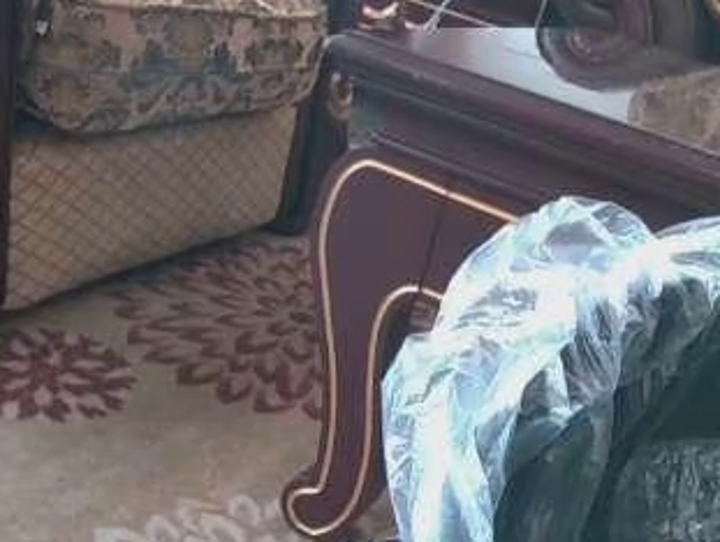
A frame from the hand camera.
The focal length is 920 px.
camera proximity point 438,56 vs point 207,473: point 438,56
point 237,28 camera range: 1220 mm
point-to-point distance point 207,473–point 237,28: 579 mm
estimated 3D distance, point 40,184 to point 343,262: 460 mm
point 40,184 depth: 1111 mm
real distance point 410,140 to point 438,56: 72 mm
